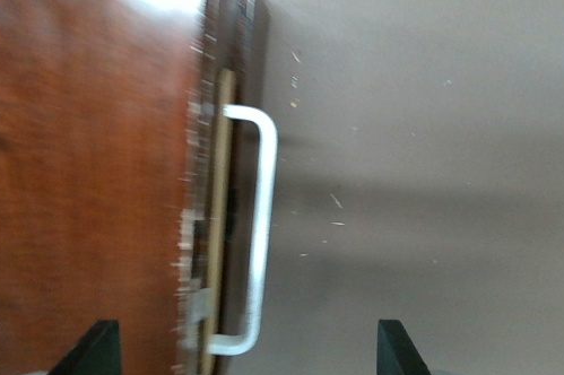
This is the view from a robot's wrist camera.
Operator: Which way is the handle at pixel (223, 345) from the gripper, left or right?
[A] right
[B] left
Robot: [B] left
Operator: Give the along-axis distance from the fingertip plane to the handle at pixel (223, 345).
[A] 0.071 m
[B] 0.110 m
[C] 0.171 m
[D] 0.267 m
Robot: [B] 0.110 m
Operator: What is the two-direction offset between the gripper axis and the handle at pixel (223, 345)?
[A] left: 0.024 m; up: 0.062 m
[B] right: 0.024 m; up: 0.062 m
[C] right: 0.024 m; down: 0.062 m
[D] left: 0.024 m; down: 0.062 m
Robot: [D] left: 0.024 m; down: 0.062 m
